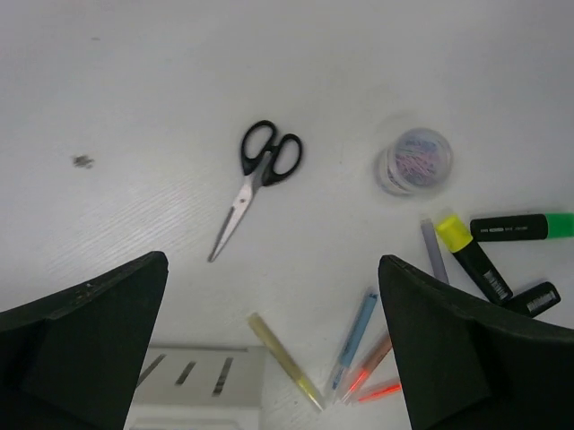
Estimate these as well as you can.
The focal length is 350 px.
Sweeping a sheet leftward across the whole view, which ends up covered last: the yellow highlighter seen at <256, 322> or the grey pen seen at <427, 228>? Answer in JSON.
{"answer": "the yellow highlighter"}
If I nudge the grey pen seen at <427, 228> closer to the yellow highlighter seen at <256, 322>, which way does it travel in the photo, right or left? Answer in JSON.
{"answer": "left"}
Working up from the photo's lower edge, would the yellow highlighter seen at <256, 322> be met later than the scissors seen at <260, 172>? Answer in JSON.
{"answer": "no"}
